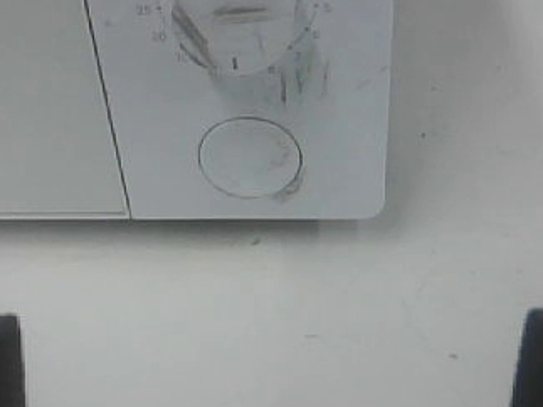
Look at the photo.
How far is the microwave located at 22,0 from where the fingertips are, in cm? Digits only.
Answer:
17.5
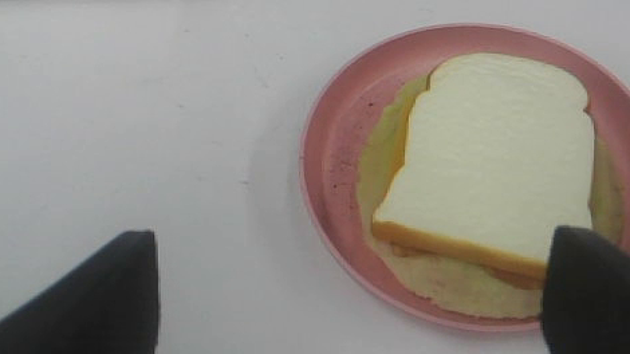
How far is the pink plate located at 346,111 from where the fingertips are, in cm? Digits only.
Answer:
31.3
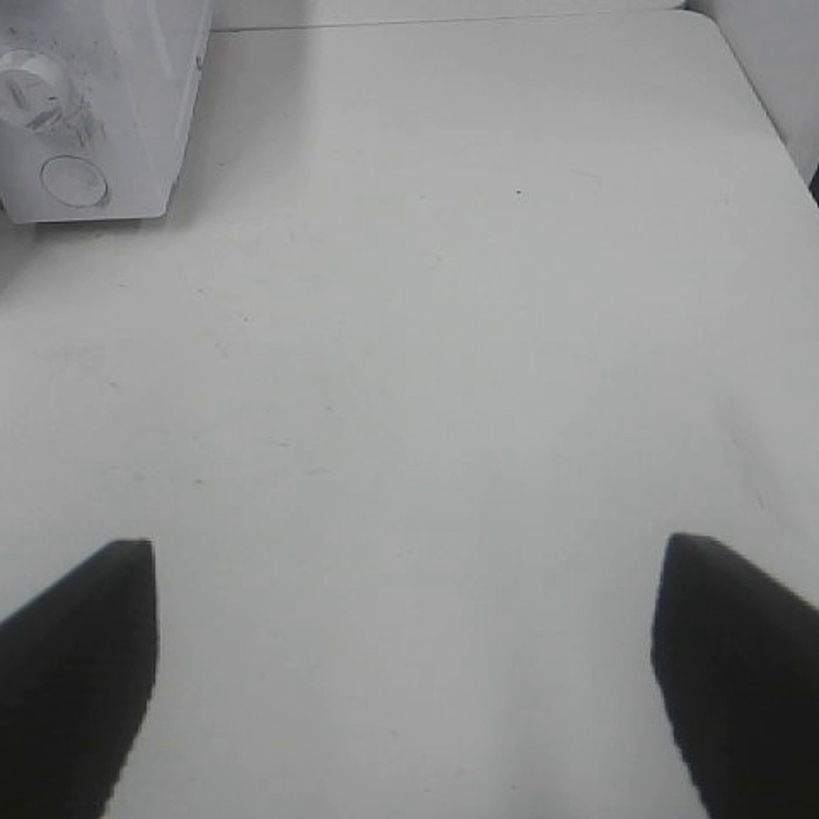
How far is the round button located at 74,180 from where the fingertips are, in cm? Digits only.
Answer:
43.8
